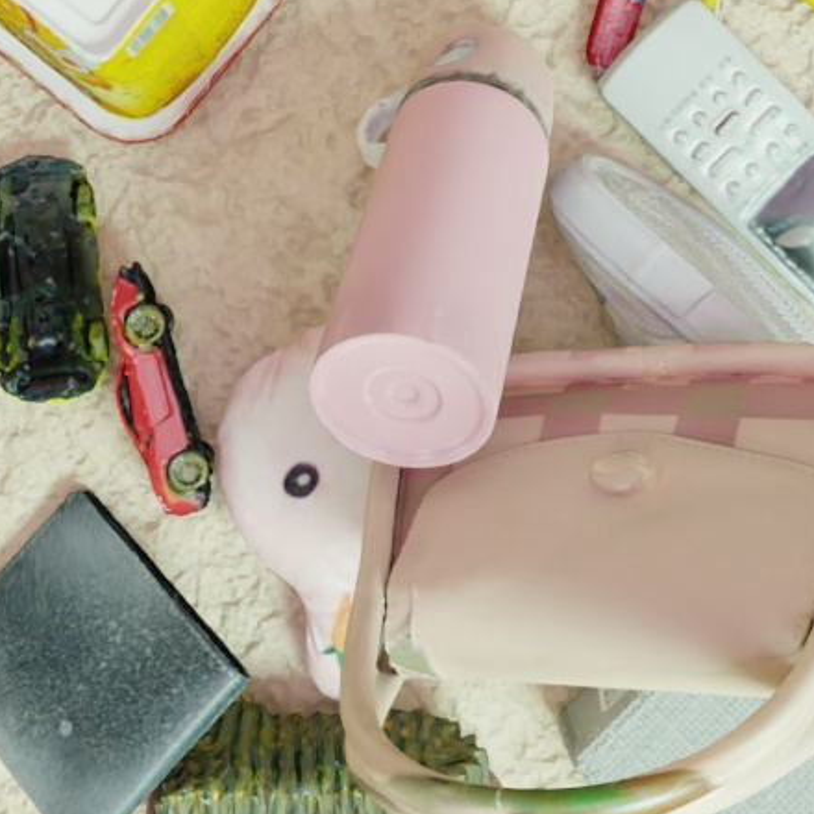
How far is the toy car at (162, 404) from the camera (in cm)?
70.0
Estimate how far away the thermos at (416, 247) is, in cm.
64.8
